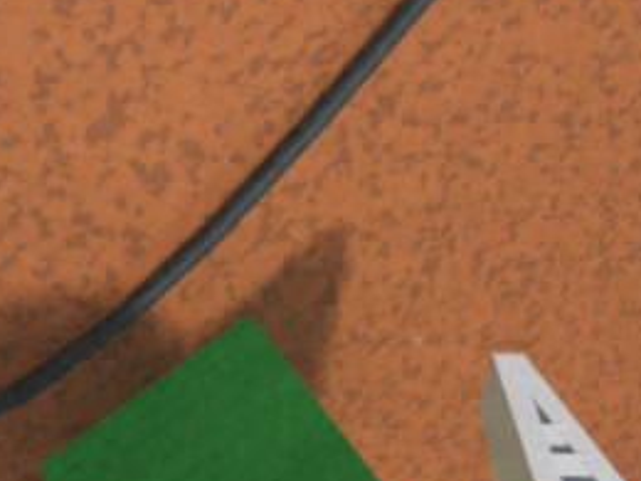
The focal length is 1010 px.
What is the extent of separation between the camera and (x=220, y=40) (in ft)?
0.449

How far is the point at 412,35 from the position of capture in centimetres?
15.5

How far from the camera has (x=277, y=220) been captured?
0.531 ft

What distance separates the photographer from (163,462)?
0.157 meters

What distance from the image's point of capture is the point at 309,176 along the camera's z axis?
160mm

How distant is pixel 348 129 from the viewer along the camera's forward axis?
159 mm

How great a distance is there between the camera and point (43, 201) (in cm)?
13.6

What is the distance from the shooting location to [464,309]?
201mm
